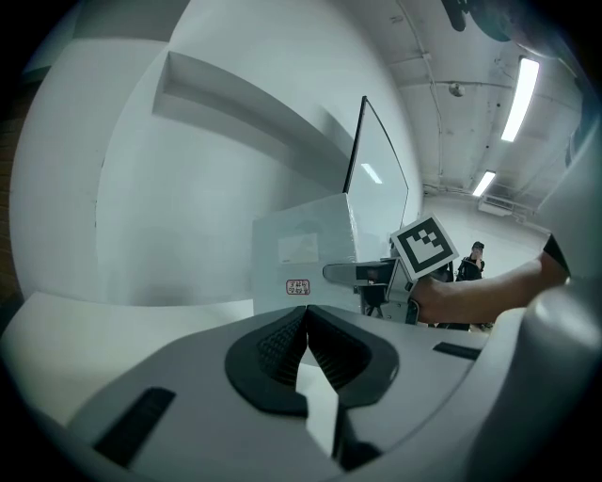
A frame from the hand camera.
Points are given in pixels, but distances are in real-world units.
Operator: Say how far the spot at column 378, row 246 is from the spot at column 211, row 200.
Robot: 1025 mm
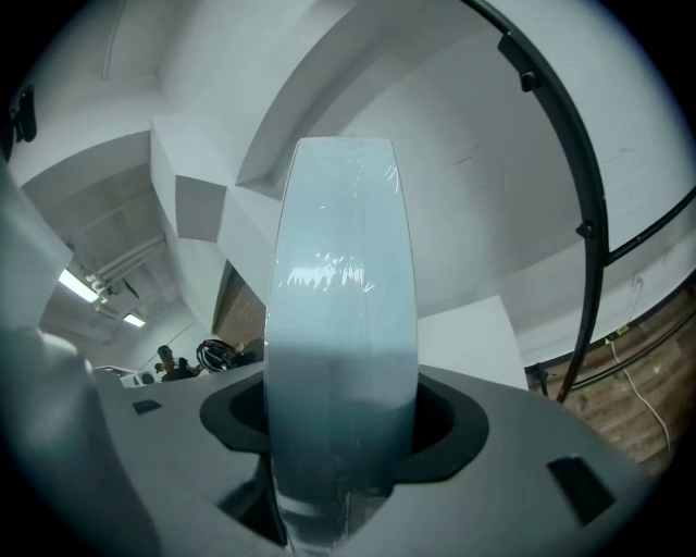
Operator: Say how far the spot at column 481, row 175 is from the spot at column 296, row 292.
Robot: 541 mm
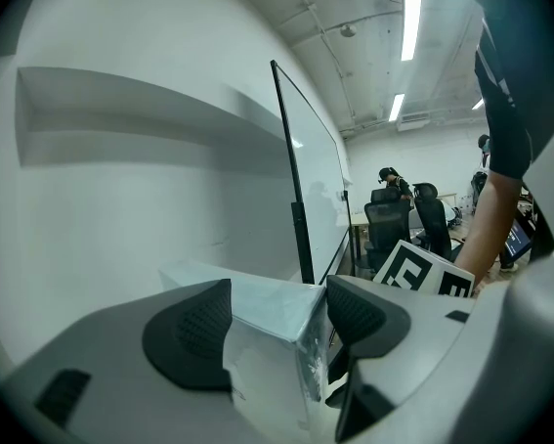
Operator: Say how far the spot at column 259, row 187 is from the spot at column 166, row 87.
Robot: 580 mm
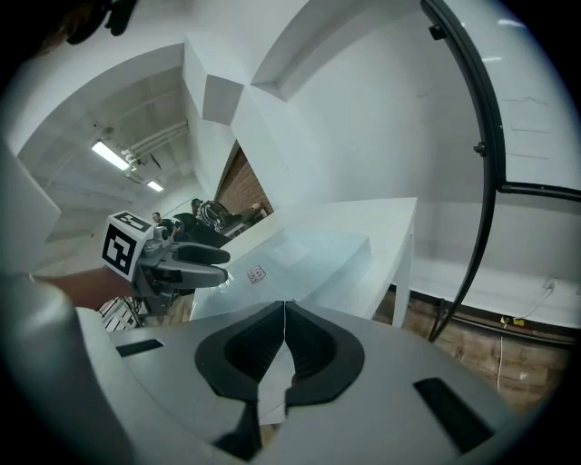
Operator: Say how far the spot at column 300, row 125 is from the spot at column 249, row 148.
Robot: 371 mm
